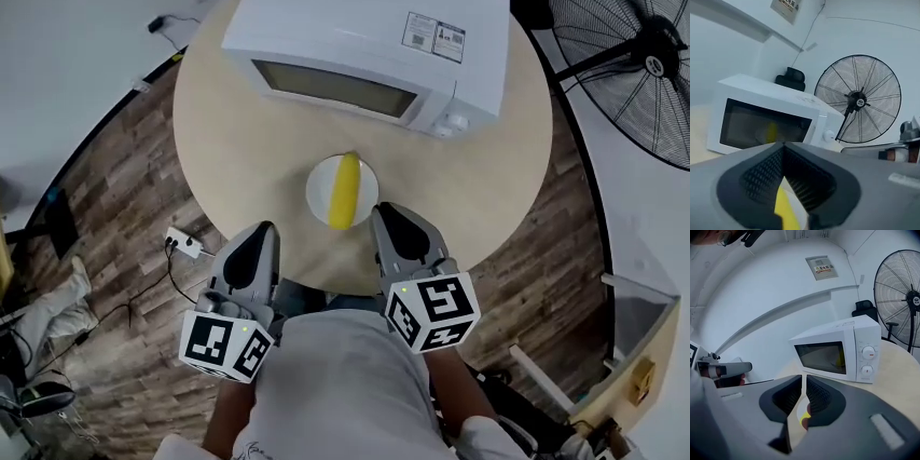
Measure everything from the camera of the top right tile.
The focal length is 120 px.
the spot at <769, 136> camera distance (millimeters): 375
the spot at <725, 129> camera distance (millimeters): 313
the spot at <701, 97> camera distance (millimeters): 854
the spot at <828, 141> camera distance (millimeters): 435
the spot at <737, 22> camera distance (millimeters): 764
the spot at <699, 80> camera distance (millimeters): 765
